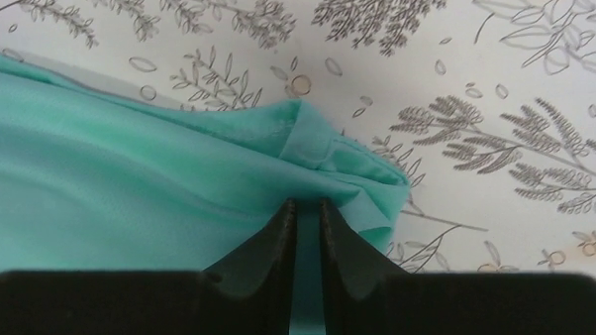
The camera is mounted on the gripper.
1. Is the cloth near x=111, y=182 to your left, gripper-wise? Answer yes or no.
yes
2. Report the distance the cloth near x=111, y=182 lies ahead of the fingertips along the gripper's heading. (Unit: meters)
about 0.009 meters
